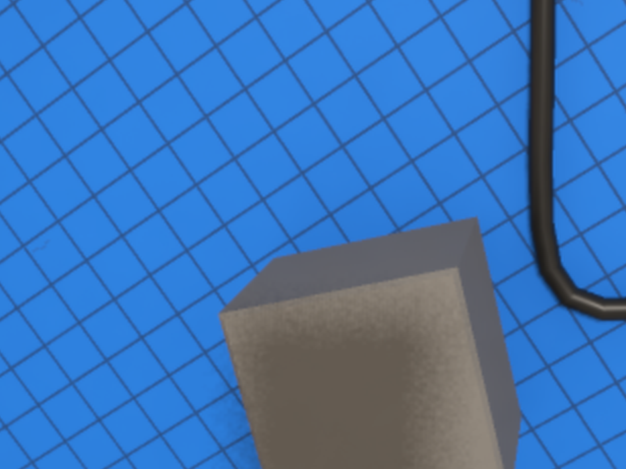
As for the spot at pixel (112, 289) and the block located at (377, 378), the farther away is the spot at pixel (112, 289).
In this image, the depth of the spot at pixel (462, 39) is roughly 25.6 centimetres.
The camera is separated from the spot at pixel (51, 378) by 29.3 centimetres.
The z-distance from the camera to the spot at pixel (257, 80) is 26.7 centimetres.
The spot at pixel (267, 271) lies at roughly 26.1 centimetres from the camera.
